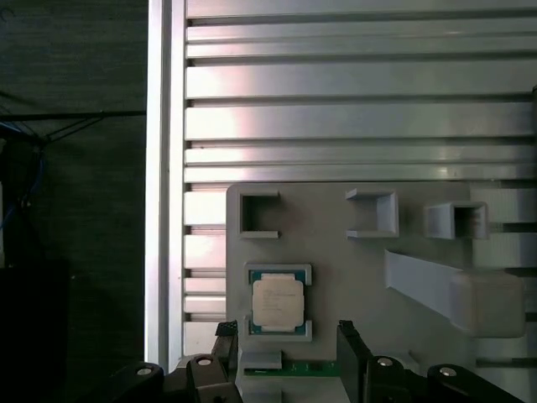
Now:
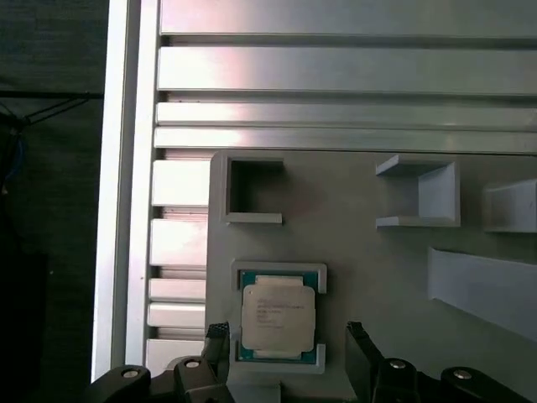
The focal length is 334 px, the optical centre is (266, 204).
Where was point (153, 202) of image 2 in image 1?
[185, 223]
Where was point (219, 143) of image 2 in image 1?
[232, 178]
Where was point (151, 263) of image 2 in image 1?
[185, 267]
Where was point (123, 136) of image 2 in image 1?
[161, 175]
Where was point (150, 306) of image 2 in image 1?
[185, 298]
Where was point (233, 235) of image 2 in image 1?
[244, 245]
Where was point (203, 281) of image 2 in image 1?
[223, 279]
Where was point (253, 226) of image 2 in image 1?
[258, 238]
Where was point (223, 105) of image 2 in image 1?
[234, 150]
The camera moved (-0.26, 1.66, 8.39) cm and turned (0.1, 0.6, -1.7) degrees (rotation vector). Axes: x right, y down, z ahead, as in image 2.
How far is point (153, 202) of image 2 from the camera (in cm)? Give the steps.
Same point in image 1: (185, 223)
Lens distortion: small
With the camera's turn undone = (185, 223) rotated by (-0.1, -0.6, 1.7) degrees = (181, 221)
Disparity in x = 181 − 153 = 28 px
Pixels from centre = 181 − 266 = -85 px
Depth = (focal length × move right − pixels from centre × move ahead) / disparity = (334 × (-0.26) − (-85) × 8.39) / 28 = (-86.84 − (-713.15)) / 28 = 626.31 / 28 = 22.4 cm
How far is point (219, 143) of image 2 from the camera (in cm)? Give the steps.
Same point in image 1: (232, 178)
Lens distortion: small
With the camera's turn undone = (232, 178) rotated by (-0.1, -0.6, 1.7) degrees = (229, 178)
Disparity in y = 178 − 143 = 35 px
Pixels from centre = 178 − 204 = -26 px
Depth = (focal length × move down − pixels from centre × move ahead) / disparity = (334 × 1.66 − (-26) × 8.39) / 35 = (554.44 − (-218.14)) / 35 = 772.58 / 35 = 22.1 cm
